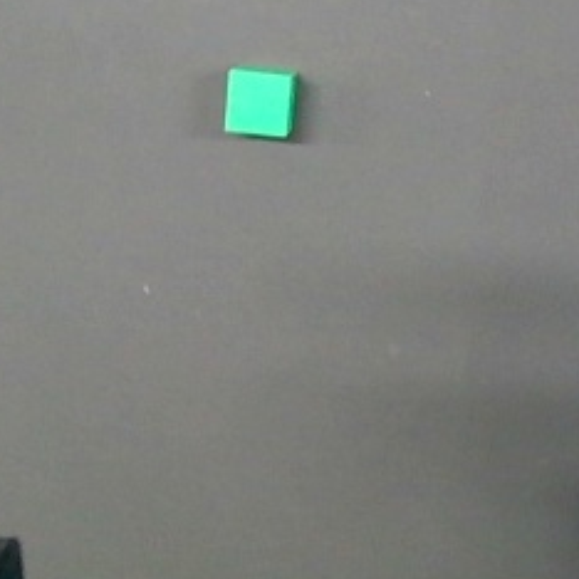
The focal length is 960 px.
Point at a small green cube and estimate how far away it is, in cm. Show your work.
Location: (258, 100)
Edge pixels: (226, 102), (295, 102)
Span in pixels = 295 − 226 = 69 px
Actual span ≈ 4.0 cm
Depth = focal length × actual span ÷ span in pixels = 960 × 4.0 ÷ 69 = 55.7 cm
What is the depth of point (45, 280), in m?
0.599
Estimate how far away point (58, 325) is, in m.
0.606
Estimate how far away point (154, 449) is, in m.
0.623
